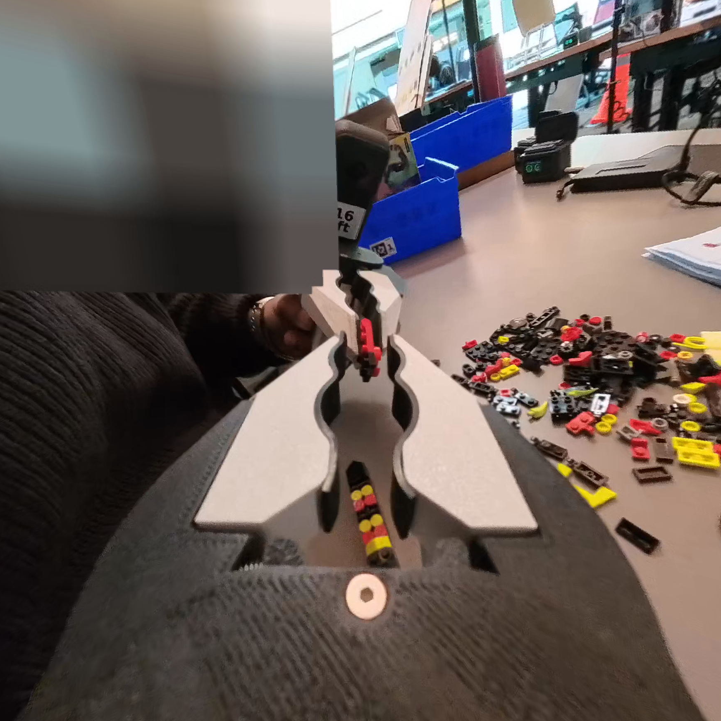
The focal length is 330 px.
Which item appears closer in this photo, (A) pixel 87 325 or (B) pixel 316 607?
(B) pixel 316 607

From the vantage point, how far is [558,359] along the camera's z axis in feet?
0.886

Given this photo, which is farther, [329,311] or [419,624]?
[329,311]

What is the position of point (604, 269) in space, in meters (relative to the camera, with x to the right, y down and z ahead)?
(0.258, -0.096, 0.348)

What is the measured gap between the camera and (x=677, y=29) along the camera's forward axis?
54.09 inches

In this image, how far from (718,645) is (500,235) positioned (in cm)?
49.4

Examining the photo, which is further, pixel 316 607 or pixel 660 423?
pixel 660 423

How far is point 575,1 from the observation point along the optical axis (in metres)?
3.122

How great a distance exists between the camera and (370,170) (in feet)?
0.816

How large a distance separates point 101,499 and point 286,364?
225 mm

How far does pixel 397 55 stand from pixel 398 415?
6.302 meters

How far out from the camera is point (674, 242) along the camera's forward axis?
32.9cm

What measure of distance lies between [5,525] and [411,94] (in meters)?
1.406

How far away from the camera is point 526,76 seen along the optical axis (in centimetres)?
235.3

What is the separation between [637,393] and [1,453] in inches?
13.65

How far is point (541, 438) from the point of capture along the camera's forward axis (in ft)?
0.744

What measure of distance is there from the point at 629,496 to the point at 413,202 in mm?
468

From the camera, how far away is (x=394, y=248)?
0.564m

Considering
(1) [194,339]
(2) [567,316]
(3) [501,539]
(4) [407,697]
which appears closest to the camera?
(4) [407,697]

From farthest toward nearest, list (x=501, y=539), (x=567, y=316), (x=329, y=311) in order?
(x=567, y=316)
(x=329, y=311)
(x=501, y=539)

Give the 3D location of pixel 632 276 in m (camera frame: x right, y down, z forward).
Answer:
(0.268, -0.082, 0.322)

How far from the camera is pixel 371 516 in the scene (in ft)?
0.732

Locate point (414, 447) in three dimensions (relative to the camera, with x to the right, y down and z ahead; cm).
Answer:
(1.3, 2.1, 7.9)
